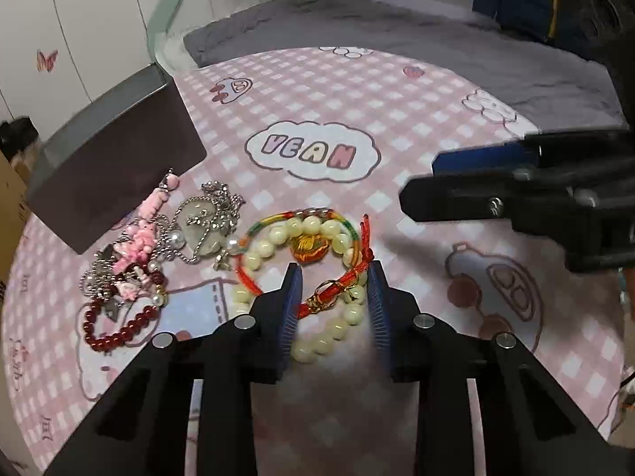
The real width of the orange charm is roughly 19 millimeters.
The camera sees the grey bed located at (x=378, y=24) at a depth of 933 millimeters.
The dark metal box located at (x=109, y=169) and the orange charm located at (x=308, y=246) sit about 143 millimeters from each other.
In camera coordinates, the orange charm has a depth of 133 millimeters.
